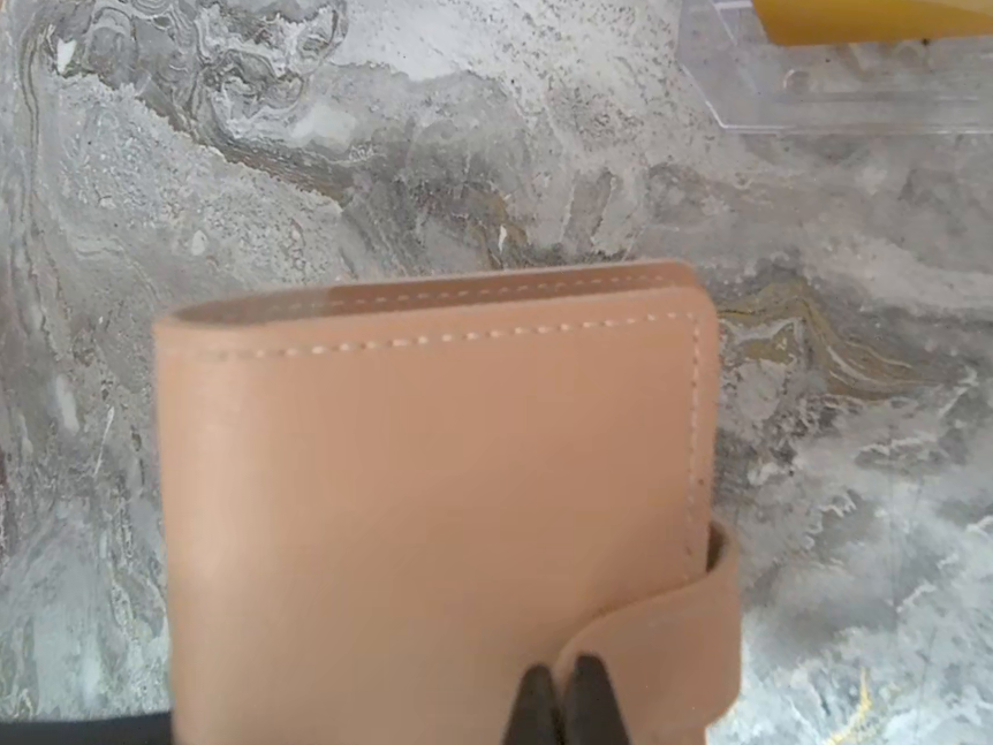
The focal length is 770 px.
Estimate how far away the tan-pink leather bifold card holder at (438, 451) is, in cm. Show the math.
Physical size ~ 7.3 cm
Opposite edges: (170, 641), (738, 597)
Size in the image = sqrt((738 - 170)**2 + (641 - 597)**2) = 570 px
Distance from the camera = focal length * physical size / size in the image = 770 * 7.3 / 570 = 9.9 cm
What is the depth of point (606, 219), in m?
0.22
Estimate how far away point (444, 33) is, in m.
0.26
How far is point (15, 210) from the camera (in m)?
0.42
